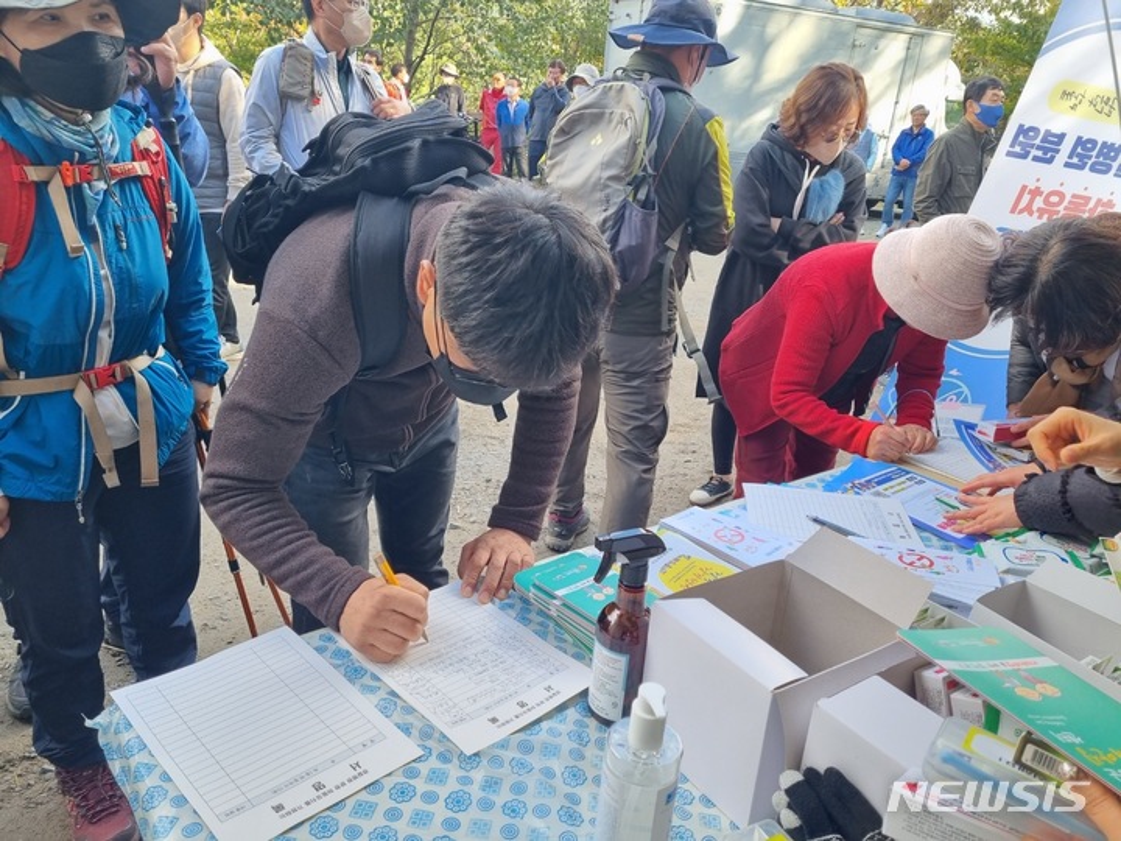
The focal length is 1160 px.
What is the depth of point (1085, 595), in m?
1.339
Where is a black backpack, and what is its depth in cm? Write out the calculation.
Pixel: (374, 195)
Opposite edges: (256, 285), (464, 123)
Span in the image = sqrt((464 - 256)^2 + (285 - 123)^2) = 264 px
Real span ≈ 34.0 cm
Depth = focal length * real span / span in the image = 1160 * 34.0 / 264 = 149.4 cm
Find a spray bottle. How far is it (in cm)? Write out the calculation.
Pixel: (621, 623)
Opposite edges: (609, 723), (634, 528)
Span in the image = sqrt((634 - 609)^2 + (723 - 528)^2) = 197 px
Real span ≈ 21.2 cm
Depth = focal length * real span / span in the image = 1160 * 21.2 / 197 = 124.8 cm
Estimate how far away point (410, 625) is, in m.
1.381
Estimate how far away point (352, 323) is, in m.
1.418
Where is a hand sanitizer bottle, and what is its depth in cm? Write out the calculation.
Pixel: (639, 773)
Opposite edges: (629, 840), (653, 684)
Span in the image = sqrt((653 - 629)^2 + (840 - 684)^2) = 158 px
Real span ≈ 14.1 cm
Depth = focal length * real span / span in the image = 1160 * 14.1 / 158 = 103.5 cm
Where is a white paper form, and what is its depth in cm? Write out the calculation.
Pixel: (262, 734)
Opposite edges: (128, 718), (418, 756)
Span in the image = sqrt((418 - 128)^2 + (756 - 718)^2) = 292 px
Real span ≈ 31.6 cm
Depth = focal length * real span / span in the image = 1160 * 31.6 / 292 = 125.5 cm
